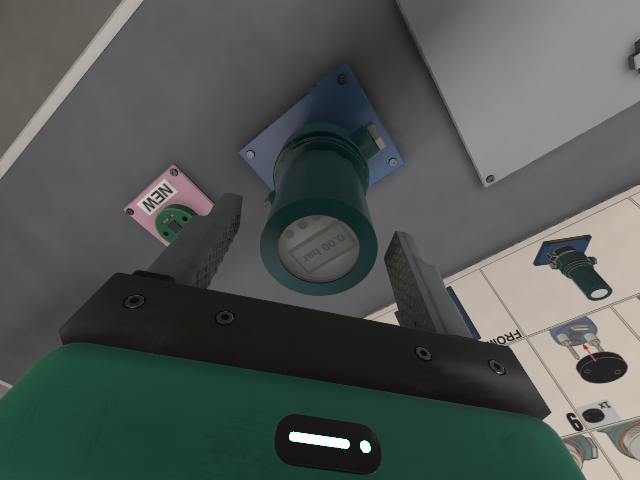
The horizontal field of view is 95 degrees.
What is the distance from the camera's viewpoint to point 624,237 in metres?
0.30

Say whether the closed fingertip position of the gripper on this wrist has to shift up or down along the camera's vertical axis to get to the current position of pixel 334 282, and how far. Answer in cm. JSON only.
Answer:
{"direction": "down", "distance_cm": 3.0}

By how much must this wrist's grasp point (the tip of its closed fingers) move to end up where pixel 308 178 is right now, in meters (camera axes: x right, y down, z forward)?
(-0.005, -0.026, -0.008)

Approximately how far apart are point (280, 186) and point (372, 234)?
0.255 ft

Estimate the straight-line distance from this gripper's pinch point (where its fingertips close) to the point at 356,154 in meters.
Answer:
0.08

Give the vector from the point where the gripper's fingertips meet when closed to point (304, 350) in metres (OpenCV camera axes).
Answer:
(-0.002, 0.032, -0.097)

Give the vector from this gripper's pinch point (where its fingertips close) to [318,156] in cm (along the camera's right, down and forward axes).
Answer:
(0.1, -4.9, 2.9)

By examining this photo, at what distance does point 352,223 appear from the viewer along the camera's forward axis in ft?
0.46

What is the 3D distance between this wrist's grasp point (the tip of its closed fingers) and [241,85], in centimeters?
18.7

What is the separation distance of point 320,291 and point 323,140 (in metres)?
0.11

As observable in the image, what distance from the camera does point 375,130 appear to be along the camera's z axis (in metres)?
0.22

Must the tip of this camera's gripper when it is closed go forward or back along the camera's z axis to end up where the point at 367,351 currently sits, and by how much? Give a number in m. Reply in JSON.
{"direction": "back", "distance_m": 0.093}

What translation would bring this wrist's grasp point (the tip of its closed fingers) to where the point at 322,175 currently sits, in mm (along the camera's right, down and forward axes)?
(3, -29, -2)

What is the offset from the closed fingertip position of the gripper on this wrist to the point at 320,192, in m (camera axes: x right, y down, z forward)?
(0.002, -0.017, -0.023)

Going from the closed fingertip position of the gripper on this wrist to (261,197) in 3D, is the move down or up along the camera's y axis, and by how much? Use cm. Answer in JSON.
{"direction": "up", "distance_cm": 4.1}

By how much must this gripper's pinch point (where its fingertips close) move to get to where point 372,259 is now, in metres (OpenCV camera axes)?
(0.029, 0.017, -0.013)

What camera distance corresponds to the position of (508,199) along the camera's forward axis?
325 mm

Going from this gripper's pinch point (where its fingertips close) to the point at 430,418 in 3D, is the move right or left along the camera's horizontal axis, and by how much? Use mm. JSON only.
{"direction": "right", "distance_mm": 24}

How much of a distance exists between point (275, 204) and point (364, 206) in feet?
0.16

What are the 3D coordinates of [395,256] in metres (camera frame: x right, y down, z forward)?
(0.040, 0.009, 0.153)
